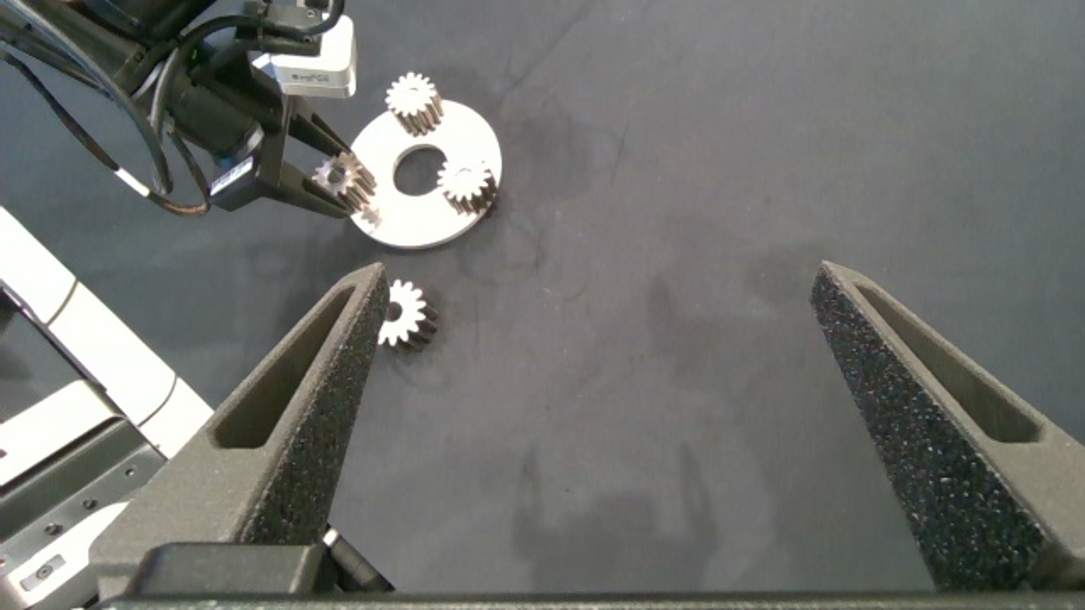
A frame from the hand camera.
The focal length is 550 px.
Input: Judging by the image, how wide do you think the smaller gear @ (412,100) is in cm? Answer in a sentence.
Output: The real width of the smaller gear @ (412,100) is roughly 4 cm.
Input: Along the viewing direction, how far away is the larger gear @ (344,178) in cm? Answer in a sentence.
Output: The depth of the larger gear @ (344,178) is 42 cm.
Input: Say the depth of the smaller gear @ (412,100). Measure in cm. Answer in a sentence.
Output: The z-distance from the camera to the smaller gear @ (412,100) is 47 cm.
